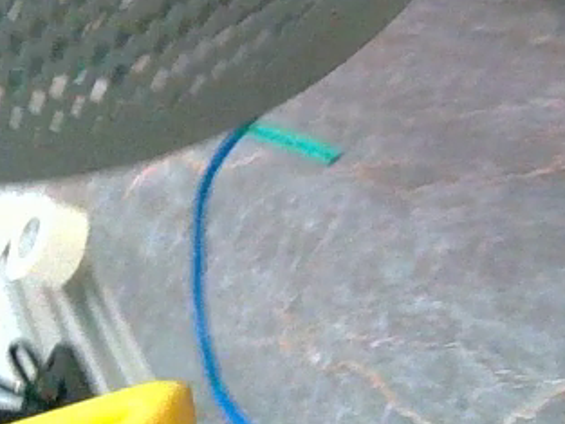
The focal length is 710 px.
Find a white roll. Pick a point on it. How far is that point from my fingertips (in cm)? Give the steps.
Where the fingertips would meet: pixel (383, 416), depth ≈ 9.3 cm
White roll: pixel (46, 248), depth ≈ 56.4 cm
Ahead = object depth - fingertip depth = 56.4 - 9.3 = 47.1 cm
Right of the fingertips ≈ -27.0 cm
Down from the fingertips ≈ 4.3 cm
Straight-line distance = sqrt(ahead^2 + right^2 + down^2) = sqrt(47.1^2 + (-27.0)^2 + 4.3^2) = 54.5 cm
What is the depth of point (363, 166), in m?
0.392
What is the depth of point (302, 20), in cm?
12.8
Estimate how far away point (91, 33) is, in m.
0.118
